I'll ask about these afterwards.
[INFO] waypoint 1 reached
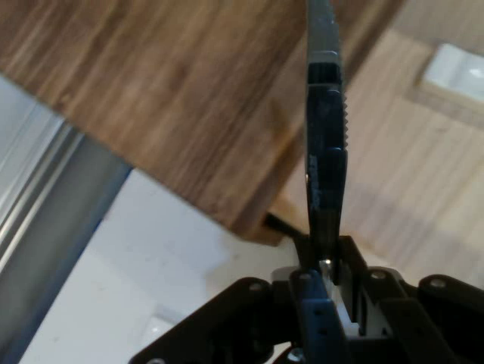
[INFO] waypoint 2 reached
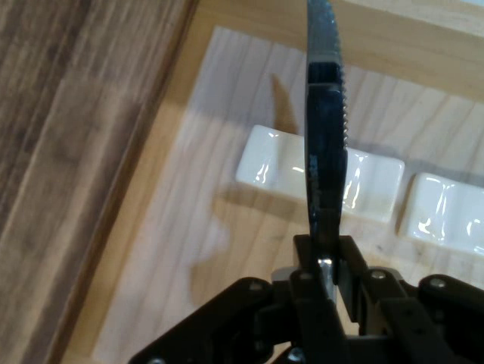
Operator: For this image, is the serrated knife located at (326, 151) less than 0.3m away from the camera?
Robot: Yes
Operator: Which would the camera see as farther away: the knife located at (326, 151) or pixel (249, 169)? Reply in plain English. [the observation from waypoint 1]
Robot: Checking the knife located at (326, 151) against pixel (249, 169), the farther from the camera turns out to be pixel (249, 169).
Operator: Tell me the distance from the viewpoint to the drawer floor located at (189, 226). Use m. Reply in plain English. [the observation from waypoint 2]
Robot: From the look of it, the drawer floor located at (189, 226) is 0.336m from the camera.
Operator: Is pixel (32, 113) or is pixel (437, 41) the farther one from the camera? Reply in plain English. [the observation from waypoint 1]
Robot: For pixel (32, 113) versus pixel (437, 41), the deeper object is pixel (32, 113).
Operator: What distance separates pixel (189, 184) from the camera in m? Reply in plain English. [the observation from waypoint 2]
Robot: In camera coordinates, pixel (189, 184) has a depth of 0.339m.
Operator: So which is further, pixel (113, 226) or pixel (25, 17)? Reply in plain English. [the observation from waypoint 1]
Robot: Looking at pixel (113, 226) and pixel (25, 17), the one further back is pixel (113, 226).
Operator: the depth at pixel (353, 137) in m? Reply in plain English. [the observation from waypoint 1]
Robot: The distance from the camera to pixel (353, 137) comes out to 0.448m.
